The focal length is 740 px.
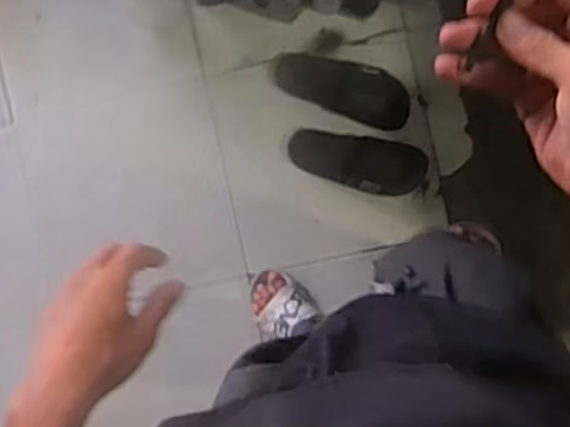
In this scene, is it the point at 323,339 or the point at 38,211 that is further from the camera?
the point at 38,211

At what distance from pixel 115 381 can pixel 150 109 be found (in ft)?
3.117

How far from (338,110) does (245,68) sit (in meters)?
0.184

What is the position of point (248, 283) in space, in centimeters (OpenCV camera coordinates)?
(-6.6, 12.7, 134.4)

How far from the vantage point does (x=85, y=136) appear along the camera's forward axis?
1.381m

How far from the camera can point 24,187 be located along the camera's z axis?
138.4 cm

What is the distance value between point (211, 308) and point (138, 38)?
1.672ft

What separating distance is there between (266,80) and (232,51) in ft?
0.262

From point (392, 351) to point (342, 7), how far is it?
918 millimetres

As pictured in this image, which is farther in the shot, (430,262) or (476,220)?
(476,220)

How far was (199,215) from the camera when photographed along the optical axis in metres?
1.371

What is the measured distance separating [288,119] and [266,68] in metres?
0.099

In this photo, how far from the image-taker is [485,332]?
1.831 ft

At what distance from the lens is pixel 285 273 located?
1340 millimetres

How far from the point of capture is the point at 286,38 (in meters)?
1.331

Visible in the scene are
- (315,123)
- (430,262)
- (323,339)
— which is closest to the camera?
(323,339)

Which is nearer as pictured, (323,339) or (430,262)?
(323,339)

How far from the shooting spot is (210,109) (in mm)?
1350

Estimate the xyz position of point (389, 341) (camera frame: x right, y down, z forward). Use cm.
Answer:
(7.3, 8.9, 51.9)

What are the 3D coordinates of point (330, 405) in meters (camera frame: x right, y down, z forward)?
(0.022, 0.091, 0.354)

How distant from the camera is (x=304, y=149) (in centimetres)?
133.0

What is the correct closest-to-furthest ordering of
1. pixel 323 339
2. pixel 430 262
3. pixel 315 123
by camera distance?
pixel 323 339 → pixel 430 262 → pixel 315 123

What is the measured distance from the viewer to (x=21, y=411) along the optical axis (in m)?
0.453
